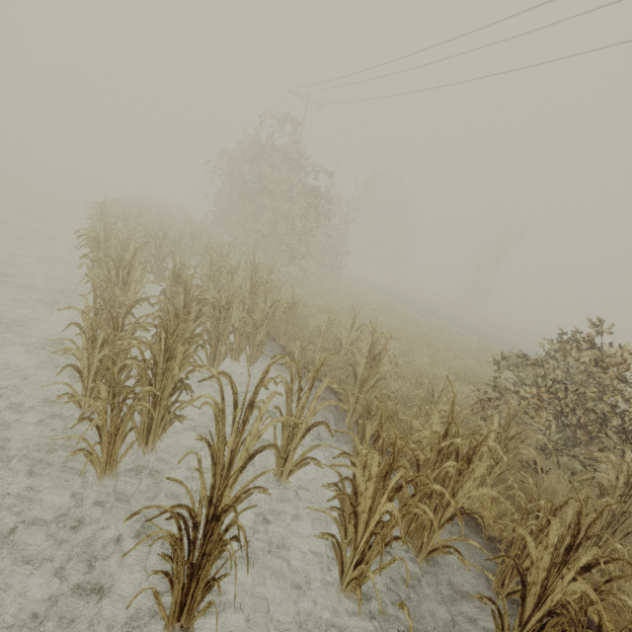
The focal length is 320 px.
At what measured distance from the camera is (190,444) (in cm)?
423

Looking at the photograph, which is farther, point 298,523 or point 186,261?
point 186,261

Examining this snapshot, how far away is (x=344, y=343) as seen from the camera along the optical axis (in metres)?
7.13

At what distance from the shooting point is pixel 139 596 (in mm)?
2525

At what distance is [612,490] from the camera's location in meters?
3.63

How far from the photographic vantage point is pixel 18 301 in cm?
661

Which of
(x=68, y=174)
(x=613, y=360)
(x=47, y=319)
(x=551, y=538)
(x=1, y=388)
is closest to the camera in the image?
(x=551, y=538)

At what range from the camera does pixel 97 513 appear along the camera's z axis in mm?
3045

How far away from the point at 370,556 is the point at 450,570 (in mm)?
1430

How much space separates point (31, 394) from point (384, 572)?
16.1 ft

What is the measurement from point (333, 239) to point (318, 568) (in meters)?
19.7

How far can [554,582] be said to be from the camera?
240cm

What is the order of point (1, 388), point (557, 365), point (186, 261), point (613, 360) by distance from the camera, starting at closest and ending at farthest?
point (1, 388) → point (613, 360) → point (557, 365) → point (186, 261)

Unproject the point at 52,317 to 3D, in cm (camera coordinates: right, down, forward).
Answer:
(-534, 3, 642)

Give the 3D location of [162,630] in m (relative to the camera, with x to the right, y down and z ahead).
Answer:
(-1.15, 2.36, 2.37)

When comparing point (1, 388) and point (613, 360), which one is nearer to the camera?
point (1, 388)

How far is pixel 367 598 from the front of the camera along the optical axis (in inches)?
118

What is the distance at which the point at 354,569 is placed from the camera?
9.43ft

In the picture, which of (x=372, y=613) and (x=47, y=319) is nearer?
(x=372, y=613)
